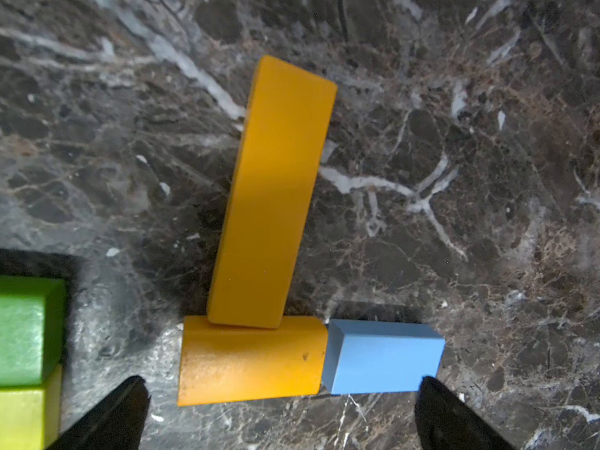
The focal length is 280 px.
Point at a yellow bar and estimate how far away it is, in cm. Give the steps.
Location: (292, 97)
Edge pixels: (232, 187), (309, 205)
Size in pixels = sqrt((309 - 232)^2 + (205 - 187)^2) = 79 px
Actual size: about 2.9 cm
Distance from the camera = focal length * actual size / size in pixels = 280 * 2.9 / 79 = 10.3 cm
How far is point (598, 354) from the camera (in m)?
0.213
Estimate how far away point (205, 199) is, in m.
0.110
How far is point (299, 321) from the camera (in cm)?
12.2
